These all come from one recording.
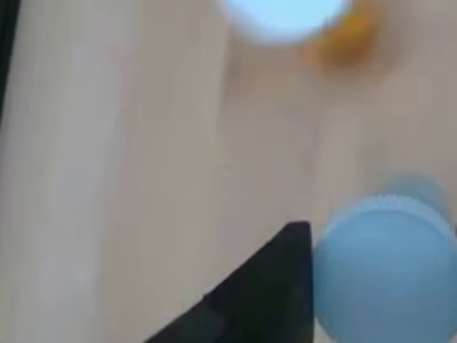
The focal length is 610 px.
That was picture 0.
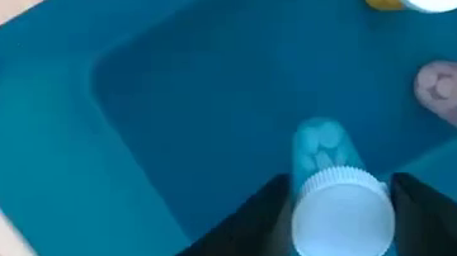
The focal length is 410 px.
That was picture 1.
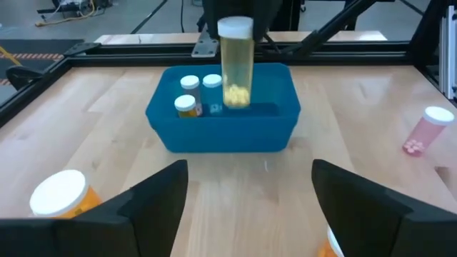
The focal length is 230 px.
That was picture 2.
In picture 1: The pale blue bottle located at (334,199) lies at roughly 3.8 inches from the camera.
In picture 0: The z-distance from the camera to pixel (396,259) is 3.6 inches.
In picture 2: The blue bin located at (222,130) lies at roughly 10.9 inches from the camera.
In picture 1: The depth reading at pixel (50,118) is 6.3 inches.
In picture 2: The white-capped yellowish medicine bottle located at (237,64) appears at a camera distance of 6.3 inches.
